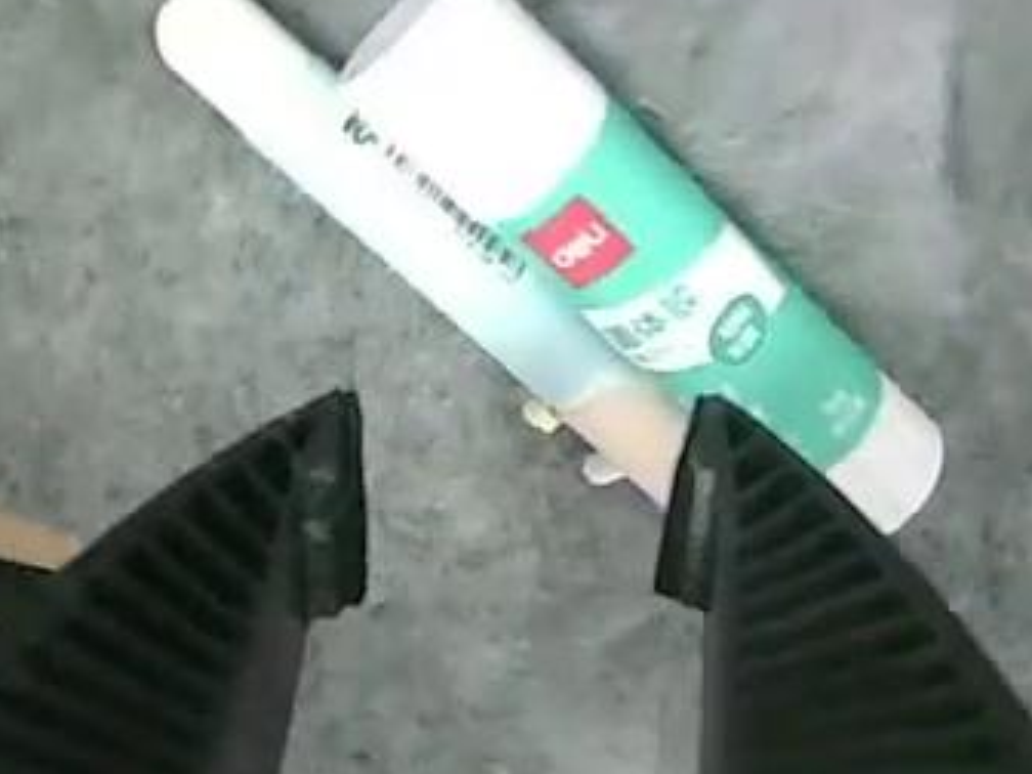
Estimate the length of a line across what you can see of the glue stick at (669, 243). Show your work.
Physical span ≈ 1.9 cm
Edges: (590, 322), (712, 201)
Apparent span = sqrt((712 - 590)^2 + (322 - 201)^2) = 172 px
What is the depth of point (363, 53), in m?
0.145
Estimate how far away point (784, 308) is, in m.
0.154
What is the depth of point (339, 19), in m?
0.153
